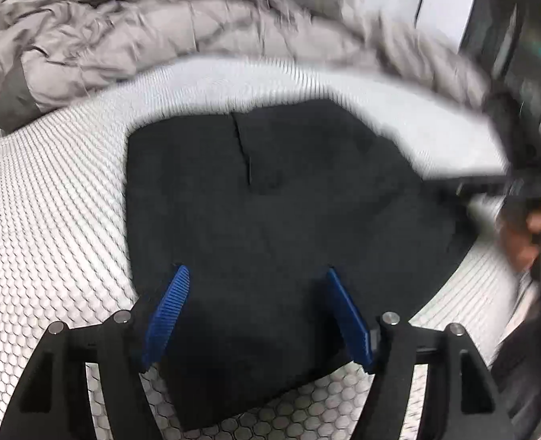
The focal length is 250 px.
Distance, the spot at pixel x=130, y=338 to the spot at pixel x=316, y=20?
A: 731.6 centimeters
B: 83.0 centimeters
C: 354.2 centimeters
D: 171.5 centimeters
B
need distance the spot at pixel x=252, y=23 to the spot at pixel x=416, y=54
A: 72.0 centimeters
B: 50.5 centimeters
B
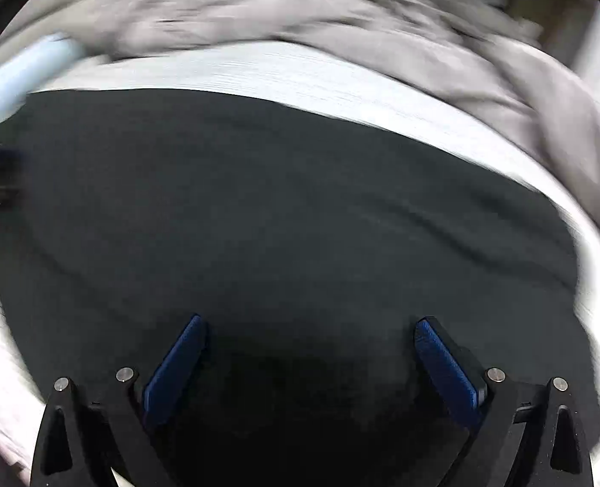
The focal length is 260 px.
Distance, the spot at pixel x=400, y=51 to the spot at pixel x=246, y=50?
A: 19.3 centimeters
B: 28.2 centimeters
B
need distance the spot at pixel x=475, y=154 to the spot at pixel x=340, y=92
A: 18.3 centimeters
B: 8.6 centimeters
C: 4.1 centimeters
A
